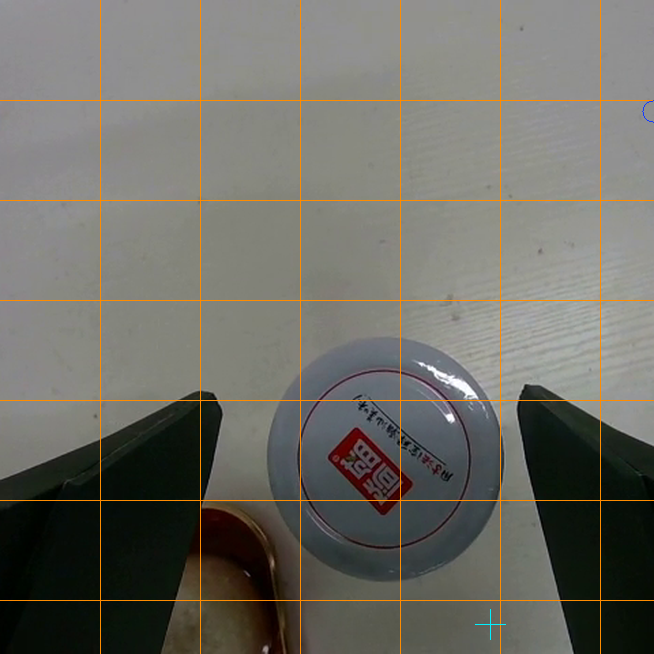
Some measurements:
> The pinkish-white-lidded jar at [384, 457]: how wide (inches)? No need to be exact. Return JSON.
{"value_in": 2}
